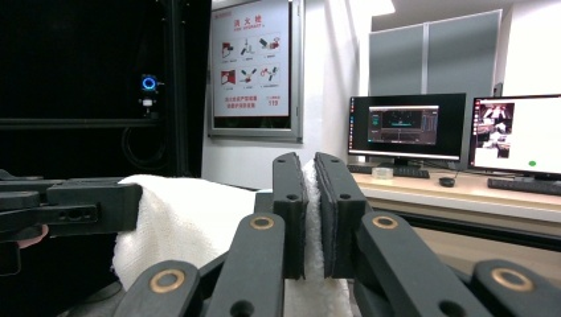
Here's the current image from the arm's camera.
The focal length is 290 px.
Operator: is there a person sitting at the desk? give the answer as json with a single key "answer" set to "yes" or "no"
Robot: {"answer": "no"}
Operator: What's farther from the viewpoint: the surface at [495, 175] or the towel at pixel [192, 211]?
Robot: the surface at [495, 175]
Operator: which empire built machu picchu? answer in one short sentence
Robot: Machu Picchu was built by the Inca Empire.
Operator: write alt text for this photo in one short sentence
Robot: A robot gripper holds a white cloth in a room with a desk and a framed poster on the wall.
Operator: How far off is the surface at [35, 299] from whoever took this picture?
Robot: 4.3 feet
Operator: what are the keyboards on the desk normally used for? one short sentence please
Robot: They're used for typing text and commands into a computer.
